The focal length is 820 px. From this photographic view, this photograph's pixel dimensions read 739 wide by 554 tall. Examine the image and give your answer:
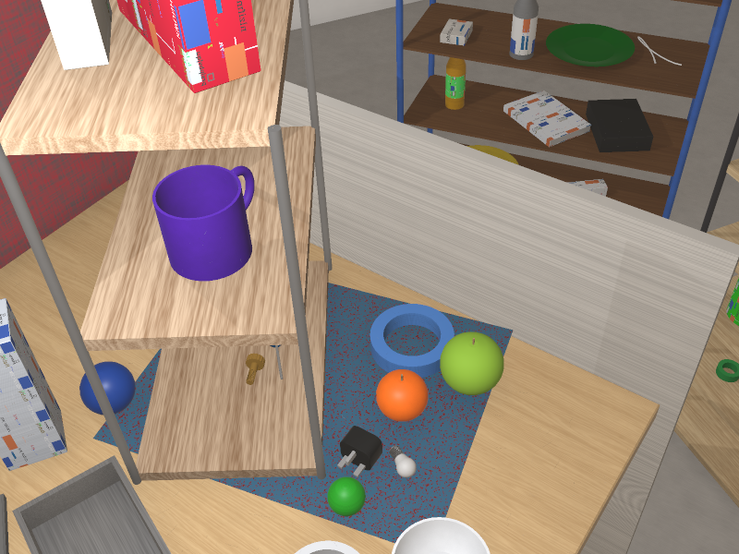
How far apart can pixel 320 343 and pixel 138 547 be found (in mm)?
337

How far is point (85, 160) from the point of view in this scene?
4.253ft

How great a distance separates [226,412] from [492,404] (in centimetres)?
33.1

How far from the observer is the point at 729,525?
5.968 feet

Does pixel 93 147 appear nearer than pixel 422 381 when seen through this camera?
Yes

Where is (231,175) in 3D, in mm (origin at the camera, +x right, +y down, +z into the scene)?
(-141, -103, 842)

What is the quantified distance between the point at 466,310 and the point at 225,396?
1.664 feet

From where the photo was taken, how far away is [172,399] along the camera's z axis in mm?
1033

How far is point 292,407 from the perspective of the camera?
1018 millimetres

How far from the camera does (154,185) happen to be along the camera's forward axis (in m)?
0.966

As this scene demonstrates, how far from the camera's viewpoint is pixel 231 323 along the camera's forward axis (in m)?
0.803

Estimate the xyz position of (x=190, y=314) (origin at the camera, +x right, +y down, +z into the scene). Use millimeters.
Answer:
(-177, 37, 814)

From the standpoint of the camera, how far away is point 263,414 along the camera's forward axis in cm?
101.2

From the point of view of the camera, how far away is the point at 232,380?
105.1 cm

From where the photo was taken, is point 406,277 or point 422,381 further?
point 406,277

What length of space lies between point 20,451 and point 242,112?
0.561 m

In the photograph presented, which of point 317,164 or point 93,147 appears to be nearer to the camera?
point 93,147
